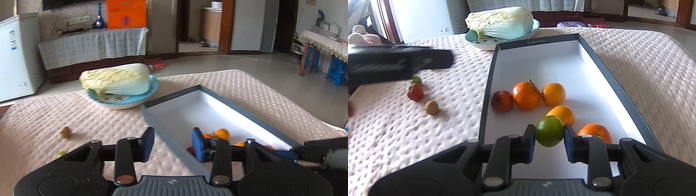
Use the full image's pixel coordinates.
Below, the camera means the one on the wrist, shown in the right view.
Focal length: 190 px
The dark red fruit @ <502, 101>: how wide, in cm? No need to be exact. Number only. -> 3
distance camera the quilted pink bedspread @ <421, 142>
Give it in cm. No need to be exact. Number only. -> 21
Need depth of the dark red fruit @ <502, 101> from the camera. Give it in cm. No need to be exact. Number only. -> 24
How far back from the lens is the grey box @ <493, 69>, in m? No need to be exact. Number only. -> 0.30
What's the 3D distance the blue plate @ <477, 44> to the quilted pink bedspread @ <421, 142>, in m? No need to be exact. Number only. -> 0.26
